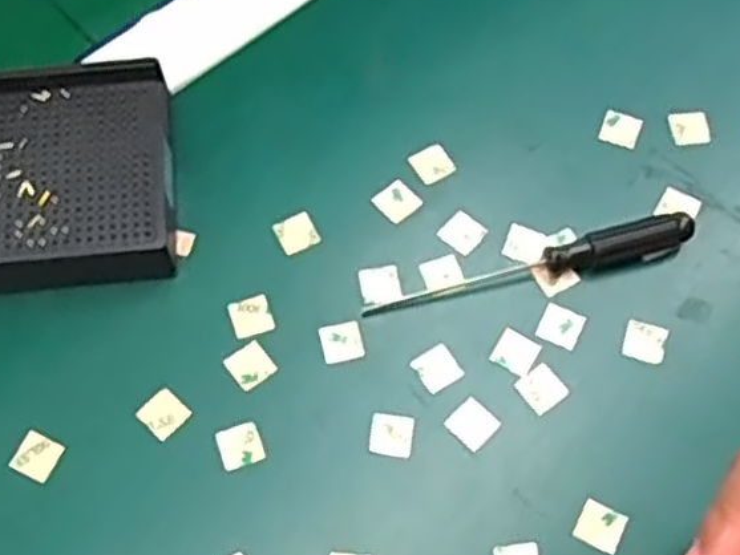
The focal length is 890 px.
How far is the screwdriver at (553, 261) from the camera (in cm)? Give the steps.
Opposite edges: (361, 316), (694, 228)
Physical size parallel to the image plane ≈ 13.6 cm
Apparent size = √((694 - 361)² + (316 - 228)²) = 344 px
Distance from the camera = focal length × physical size / apparent size = 890 × 13.6 / 344 = 35.2 cm
